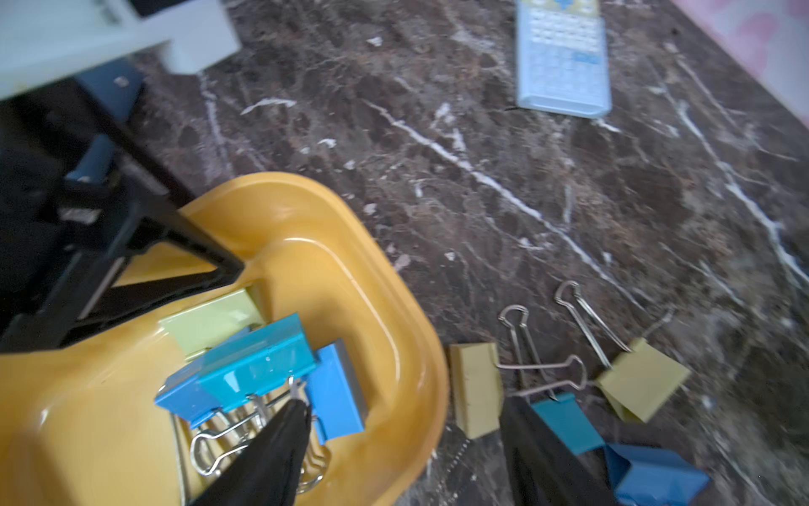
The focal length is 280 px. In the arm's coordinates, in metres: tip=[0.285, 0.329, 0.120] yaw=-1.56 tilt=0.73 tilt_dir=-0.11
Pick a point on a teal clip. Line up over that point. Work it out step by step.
Teal clip: pixel (566, 421)
Going straight down, the gripper lands at: (386, 374)
Offset right in the picture ~ 0.124 m
Offset up in the picture ~ -0.027 m
Picture right, in the arm's axes = (cos(yaw), sin(yaw)) = (cos(-1.56), sin(-1.56)) = (0.011, -1.000)
Picture up, in the arm's axes = (-sin(yaw), cos(yaw)) = (1.000, 0.011)
Move = offset right * picture right + offset up * picture up = 0.124 * (0.011, -1.000) + (-0.027) * (1.000, 0.011) = (-0.026, -0.124) m
Target = tip + move = (0.285, 0.329) + (-0.026, -0.124) = (0.259, 0.205) m
Distance to move = sqrt((-0.026)**2 + (-0.124)**2) = 0.127 m
Lined up before moving (within 0.02 m)? 0.127 >= 0.02, so no
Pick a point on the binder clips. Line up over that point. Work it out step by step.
Binder clips: pixel (257, 363)
Going straight down, the gripper lands at: (386, 374)
Offset right in the picture ~ -0.072 m
Offset up in the picture ~ 0.010 m
Picture right, in the arm's axes = (cos(yaw), sin(yaw)) = (cos(-1.56), sin(-1.56)) = (0.011, -1.000)
Picture up, in the arm's axes = (-sin(yaw), cos(yaw)) = (1.000, 0.011)
Move = offset right * picture right + offset up * picture up = -0.072 * (0.011, -1.000) + 0.010 * (1.000, 0.011) = (0.009, 0.072) m
Target = tip + move = (0.285, 0.329) + (0.009, 0.072) = (0.294, 0.401) m
Distance to move = sqrt(0.009**2 + 0.072**2) = 0.073 m
Lined up before moving (within 0.02 m)? 0.073 >= 0.02, so no
